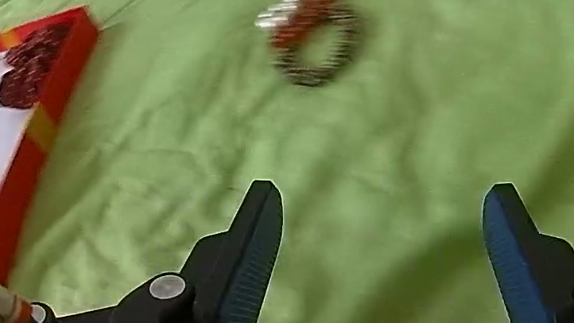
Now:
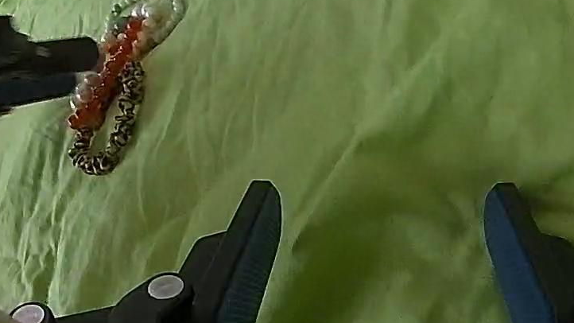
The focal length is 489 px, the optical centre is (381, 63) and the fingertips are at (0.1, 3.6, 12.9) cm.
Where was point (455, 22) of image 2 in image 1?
out of view
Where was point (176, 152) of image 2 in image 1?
[406, 78]
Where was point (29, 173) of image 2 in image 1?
[209, 77]
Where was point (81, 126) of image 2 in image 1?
[286, 45]
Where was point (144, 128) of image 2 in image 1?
[362, 56]
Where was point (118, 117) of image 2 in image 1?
[337, 43]
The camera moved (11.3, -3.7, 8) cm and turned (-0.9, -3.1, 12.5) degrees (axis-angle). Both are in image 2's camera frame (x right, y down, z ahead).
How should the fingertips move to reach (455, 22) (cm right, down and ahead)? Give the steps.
Match in image 1: out of view, so can't triangulate
Depth by eye ≈ 15.1 cm
Right of the camera = (x − centre x) × depth / focal length = (455 − 381) × 15.1 / 489 = 2.3 cm
Down from the camera = (y − centre y) × depth / focal length = (22 − 63) × 15.1 / 489 = -1.3 cm
From the fingertips = (right, down, depth) − fingertips = (2.3, -1.3, 15.1) − (0.1, 3.6, 12.9) = (2.2, -4.9, 2.2) cm
Between the fingers? no
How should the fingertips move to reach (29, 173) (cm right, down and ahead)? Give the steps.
Match in image 1: (209, 77)
Lens distortion: too large to triangulate
Depth by eye ≈ 22.7 cm
Right of the camera ≈ -20.7 cm
Down from the camera ≈ 6.5 cm
From the fingertips = (right, down, depth) − fingertips = (-20.7, 6.5, 22.7) − (0.1, 3.6, 12.9) = (-20.8, 2.9, 9.8) cm
Between the fingers? no
